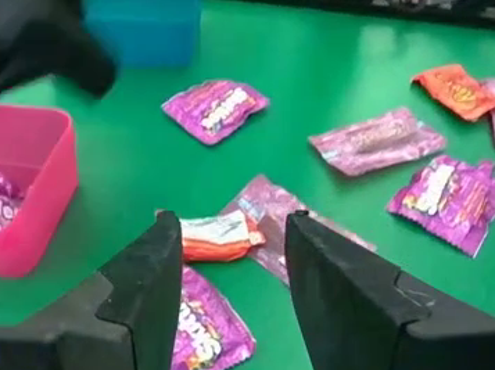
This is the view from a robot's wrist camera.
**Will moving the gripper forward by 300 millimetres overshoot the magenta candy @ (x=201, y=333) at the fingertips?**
Yes.

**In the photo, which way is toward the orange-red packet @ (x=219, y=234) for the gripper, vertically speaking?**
Down.

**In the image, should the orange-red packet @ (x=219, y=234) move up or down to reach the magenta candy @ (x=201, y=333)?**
Down.

